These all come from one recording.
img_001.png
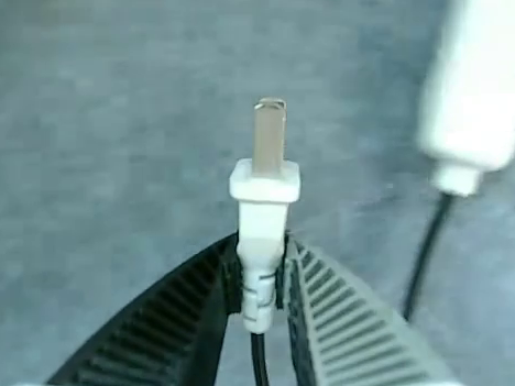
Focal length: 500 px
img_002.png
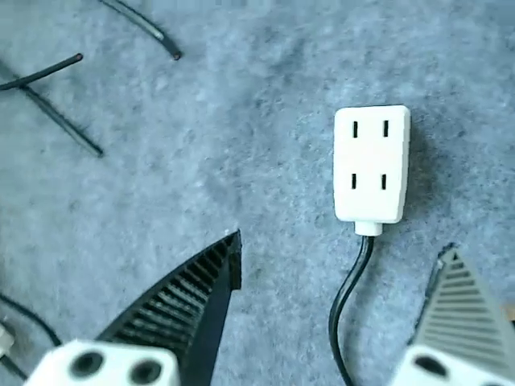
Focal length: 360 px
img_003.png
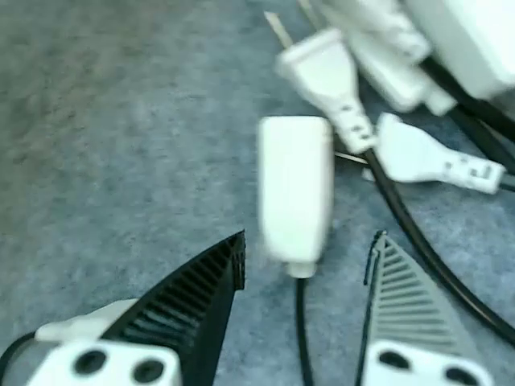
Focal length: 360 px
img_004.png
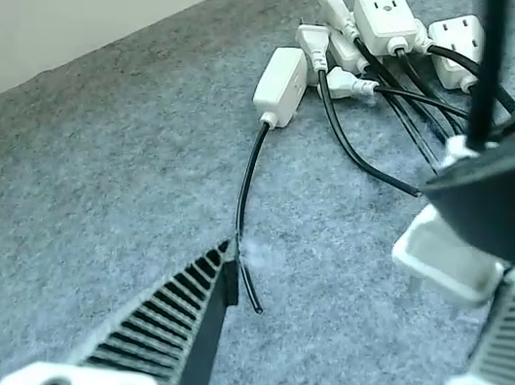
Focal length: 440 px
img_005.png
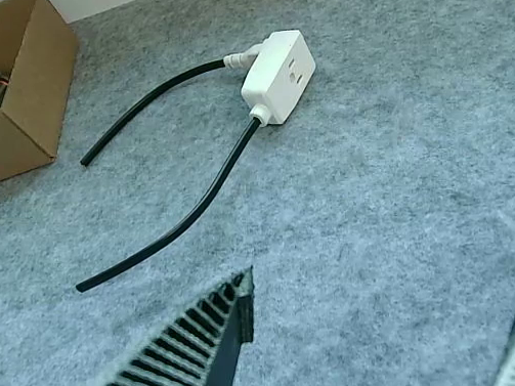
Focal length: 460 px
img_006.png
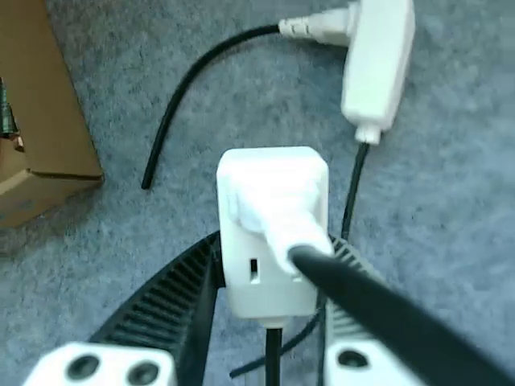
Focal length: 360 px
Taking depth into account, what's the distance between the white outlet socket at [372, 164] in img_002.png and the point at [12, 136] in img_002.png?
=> 230 millimetres
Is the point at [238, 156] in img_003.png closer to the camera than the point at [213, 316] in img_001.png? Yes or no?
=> No
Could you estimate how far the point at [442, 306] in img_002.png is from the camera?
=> 91 millimetres
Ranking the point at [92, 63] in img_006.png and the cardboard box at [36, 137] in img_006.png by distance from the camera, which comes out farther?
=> The point at [92, 63] in img_006.png
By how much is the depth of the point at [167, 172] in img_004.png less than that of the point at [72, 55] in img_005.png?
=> 152 millimetres
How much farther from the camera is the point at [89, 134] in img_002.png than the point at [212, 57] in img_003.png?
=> 47 millimetres
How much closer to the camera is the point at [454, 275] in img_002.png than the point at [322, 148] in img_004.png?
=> 204 millimetres
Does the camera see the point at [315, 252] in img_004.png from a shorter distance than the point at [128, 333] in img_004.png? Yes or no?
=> No
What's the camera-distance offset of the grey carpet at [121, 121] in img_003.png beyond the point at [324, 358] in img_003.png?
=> 30 millimetres
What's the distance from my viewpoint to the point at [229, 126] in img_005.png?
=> 347 millimetres
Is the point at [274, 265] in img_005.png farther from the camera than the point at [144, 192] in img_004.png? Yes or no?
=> No
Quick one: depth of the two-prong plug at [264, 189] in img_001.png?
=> 117 millimetres
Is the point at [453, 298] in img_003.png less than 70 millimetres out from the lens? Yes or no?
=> No
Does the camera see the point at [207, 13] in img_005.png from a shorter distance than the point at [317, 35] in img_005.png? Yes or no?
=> No
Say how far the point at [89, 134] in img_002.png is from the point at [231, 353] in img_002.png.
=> 153 millimetres
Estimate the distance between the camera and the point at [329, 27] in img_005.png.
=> 372 millimetres
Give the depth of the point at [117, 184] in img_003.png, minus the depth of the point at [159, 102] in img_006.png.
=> -50 millimetres
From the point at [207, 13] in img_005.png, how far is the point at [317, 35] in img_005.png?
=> 138 millimetres
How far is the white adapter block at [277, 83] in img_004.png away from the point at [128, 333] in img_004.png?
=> 260 millimetres
